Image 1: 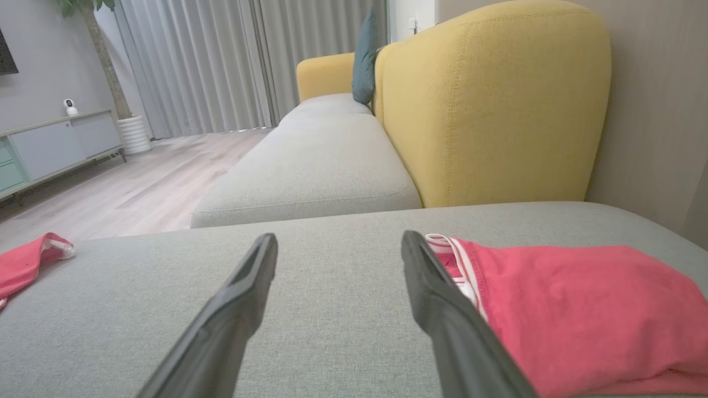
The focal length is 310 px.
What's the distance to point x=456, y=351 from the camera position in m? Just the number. 0.07
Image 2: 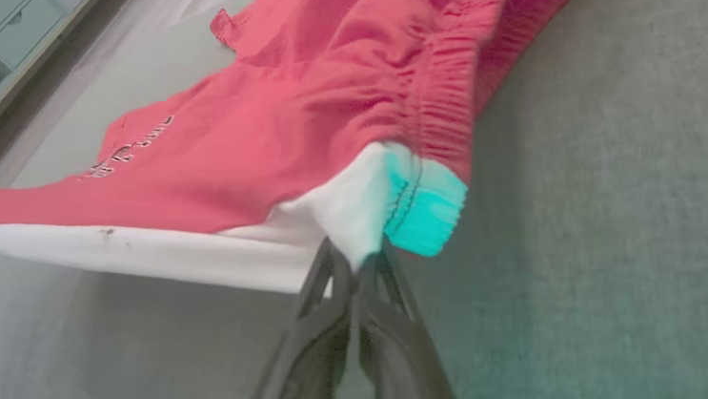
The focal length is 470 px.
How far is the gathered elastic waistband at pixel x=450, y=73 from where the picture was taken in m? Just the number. 0.14
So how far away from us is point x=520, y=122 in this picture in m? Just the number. 0.19
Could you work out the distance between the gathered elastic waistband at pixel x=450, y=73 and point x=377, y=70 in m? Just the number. 0.02
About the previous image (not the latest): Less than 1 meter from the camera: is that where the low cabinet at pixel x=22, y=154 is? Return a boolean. False
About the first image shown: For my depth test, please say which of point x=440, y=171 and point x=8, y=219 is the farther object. point x=8, y=219
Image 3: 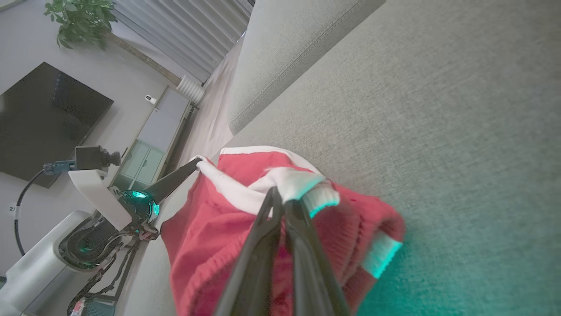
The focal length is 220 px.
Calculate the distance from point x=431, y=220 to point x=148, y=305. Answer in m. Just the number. 0.40
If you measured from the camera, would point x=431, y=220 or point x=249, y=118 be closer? point x=431, y=220
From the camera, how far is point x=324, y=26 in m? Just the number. 0.40
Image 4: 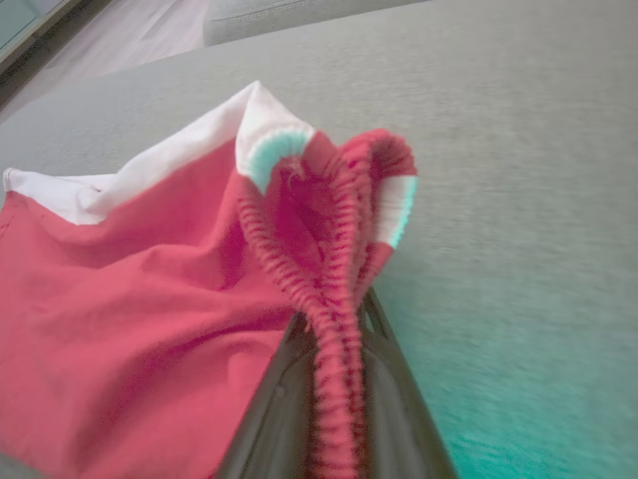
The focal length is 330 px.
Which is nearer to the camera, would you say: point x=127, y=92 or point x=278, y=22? point x=127, y=92
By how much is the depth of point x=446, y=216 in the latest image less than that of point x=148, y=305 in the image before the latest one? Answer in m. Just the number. 0.20
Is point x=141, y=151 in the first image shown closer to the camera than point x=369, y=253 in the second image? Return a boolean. False
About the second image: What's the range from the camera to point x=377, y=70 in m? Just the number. 0.14
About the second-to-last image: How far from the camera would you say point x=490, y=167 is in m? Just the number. 0.09
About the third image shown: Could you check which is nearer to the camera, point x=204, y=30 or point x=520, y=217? point x=520, y=217
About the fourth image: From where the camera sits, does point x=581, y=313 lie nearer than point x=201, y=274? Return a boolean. True
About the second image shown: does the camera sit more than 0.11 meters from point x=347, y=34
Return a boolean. True
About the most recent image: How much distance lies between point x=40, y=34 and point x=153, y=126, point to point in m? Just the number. 2.55
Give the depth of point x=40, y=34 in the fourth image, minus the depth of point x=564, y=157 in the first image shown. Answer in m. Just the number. 1.39
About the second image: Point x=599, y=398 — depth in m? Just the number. 0.13
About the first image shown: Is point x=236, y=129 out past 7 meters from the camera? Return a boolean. False
